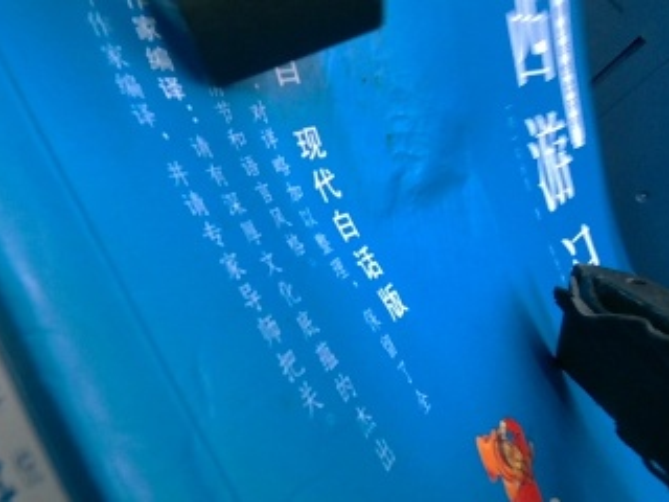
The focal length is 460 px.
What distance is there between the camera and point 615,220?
17.1cm

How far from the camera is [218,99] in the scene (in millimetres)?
66

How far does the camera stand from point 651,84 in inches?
6.14

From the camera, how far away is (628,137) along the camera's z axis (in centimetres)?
16.4

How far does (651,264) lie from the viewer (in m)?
0.168

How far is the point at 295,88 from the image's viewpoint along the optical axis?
0.072 m

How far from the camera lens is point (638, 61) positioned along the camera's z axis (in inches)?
6.17

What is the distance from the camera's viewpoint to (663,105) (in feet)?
0.509

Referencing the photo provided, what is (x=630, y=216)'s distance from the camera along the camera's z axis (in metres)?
0.169
